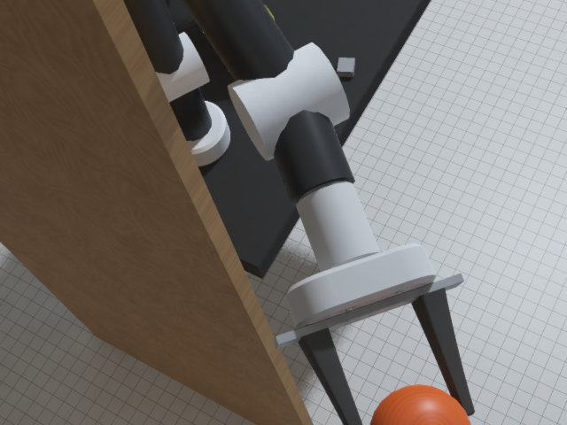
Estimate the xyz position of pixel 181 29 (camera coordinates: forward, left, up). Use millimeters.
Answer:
(1082, 137, 245)

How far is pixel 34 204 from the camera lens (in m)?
0.986

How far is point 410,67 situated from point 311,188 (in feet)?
5.013

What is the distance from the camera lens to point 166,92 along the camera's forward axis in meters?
0.851

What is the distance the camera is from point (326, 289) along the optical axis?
49.6 centimetres

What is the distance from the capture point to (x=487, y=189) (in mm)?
1797

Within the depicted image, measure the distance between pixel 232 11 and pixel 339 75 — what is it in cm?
48.6

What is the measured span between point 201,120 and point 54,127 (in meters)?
0.257

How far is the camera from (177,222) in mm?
743

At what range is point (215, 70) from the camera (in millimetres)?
1040

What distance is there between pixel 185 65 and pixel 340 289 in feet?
1.393

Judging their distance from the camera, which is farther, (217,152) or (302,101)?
(217,152)

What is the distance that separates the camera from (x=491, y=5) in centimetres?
204.3

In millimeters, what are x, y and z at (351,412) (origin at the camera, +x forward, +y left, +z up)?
(494, -41, -122)

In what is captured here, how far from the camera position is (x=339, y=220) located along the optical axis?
1.700ft

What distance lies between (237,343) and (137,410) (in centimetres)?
70.6

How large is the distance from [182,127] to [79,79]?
352 millimetres

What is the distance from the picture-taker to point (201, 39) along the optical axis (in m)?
1.069

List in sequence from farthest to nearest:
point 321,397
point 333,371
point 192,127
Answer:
point 321,397
point 192,127
point 333,371

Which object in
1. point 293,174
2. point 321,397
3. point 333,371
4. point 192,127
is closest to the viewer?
point 333,371

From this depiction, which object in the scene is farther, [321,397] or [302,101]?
[321,397]

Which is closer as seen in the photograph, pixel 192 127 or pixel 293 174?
pixel 293 174

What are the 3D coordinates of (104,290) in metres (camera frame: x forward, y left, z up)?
(1.237, 0.274, -0.120)
